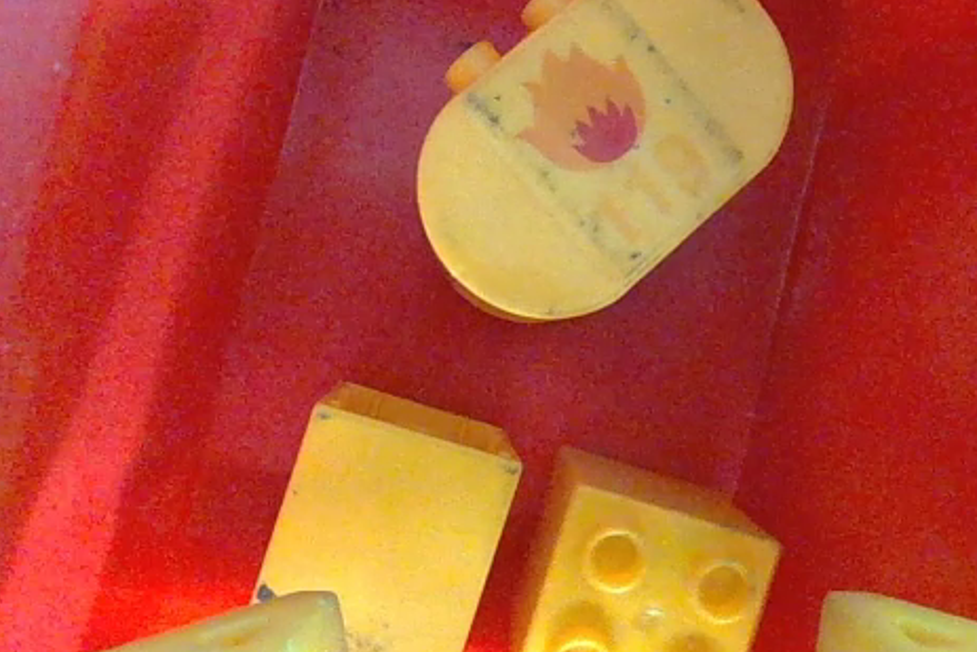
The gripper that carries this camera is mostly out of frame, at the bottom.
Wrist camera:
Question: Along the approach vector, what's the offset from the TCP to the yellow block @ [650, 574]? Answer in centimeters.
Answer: 2.2 cm

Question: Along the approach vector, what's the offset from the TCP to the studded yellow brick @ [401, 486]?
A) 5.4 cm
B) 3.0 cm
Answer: B) 3.0 cm

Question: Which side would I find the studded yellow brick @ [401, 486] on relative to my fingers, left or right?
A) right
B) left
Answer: B) left

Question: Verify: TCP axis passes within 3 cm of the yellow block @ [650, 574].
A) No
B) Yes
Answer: B) Yes

